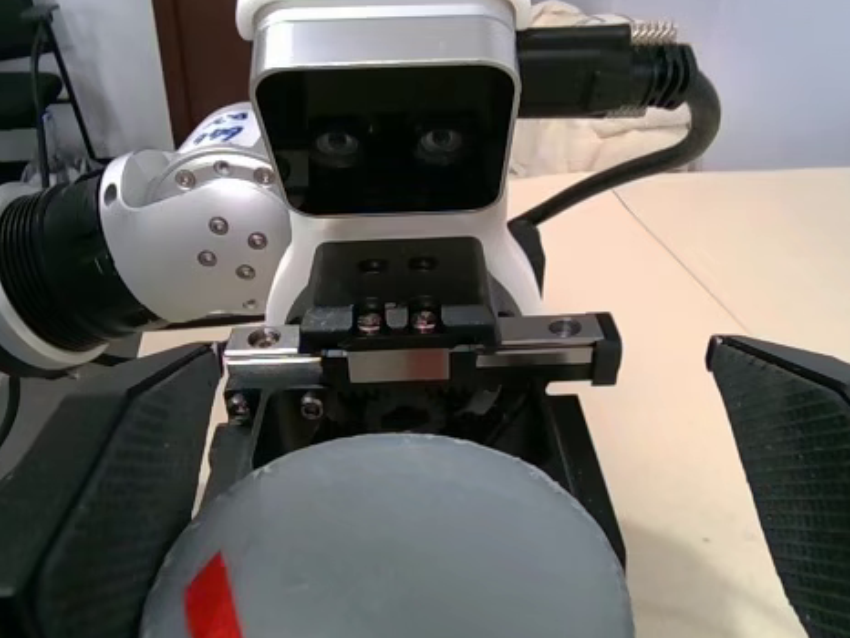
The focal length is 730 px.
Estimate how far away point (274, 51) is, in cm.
10.4
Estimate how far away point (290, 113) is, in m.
0.11
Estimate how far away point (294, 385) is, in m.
0.13
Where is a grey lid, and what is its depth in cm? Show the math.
Position in the image: (431, 595)
Opposite edges: (154, 587), (624, 587)
Span in the image = 624 - 154 = 470 px
Real span ≈ 4.6 cm
Distance = focal length × real span / span in the image = 730 × 4.6 / 470 = 7.1 cm
